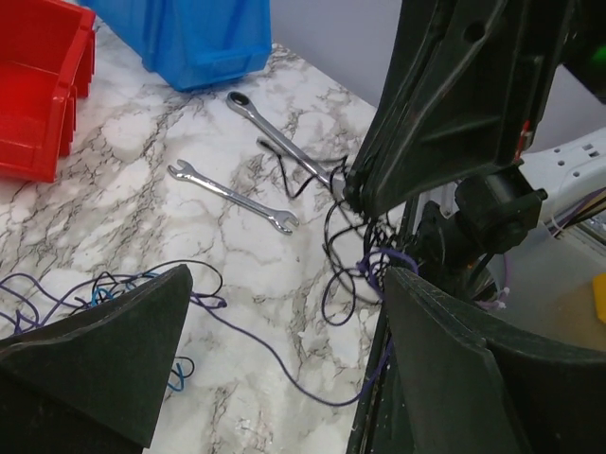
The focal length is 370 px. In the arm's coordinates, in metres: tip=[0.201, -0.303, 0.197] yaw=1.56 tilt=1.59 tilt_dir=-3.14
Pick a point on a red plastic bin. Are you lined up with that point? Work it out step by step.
Red plastic bin: at (47, 35)
Where the gripper would land if lowered straight down: (195, 402)
Error right in the image ≈ -0.216 m
Error up in the image ≈ 0.296 m
Image right, in the arm's axes = (cos(yaw), sin(yaw)) = (cos(1.56), sin(1.56)) = (0.011, 1.000)
Image up, in the arm's axes = (-sin(yaw), cos(yaw)) = (-1.000, 0.011)
Move = error right × image right + error up × image up = -0.216 × (0.011, 1.000) + 0.296 × (-1.000, 0.011) = (-0.298, -0.213) m
Goal = tip + move = (0.201, -0.303) + (-0.298, -0.213) = (-0.097, -0.516) m
Distance to move = √((-0.298)² + (-0.213)²) = 0.366 m
Lined up (within 0.02 m)? 0.366 ≥ 0.02, so no
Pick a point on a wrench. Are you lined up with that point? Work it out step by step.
Wrench: at (278, 218)
Where the gripper would land if lowered straight down: (195, 402)
Error right in the image ≈ 0.052 m
Error up in the image ≈ 0.199 m
Image right, in the arm's axes = (cos(yaw), sin(yaw)) = (cos(1.56), sin(1.56)) = (0.011, 1.000)
Image up, in the arm's axes = (-sin(yaw), cos(yaw)) = (-1.000, 0.011)
Move = error right × image right + error up × image up = 0.052 × (0.011, 1.000) + 0.199 × (-1.000, 0.011) = (-0.198, 0.054) m
Goal = tip + move = (0.201, -0.303) + (-0.198, 0.054) = (0.003, -0.249) m
Distance to move = √((-0.198)² + 0.054²) = 0.205 m
Lined up (within 0.02 m)? 0.205 ≥ 0.02, so no
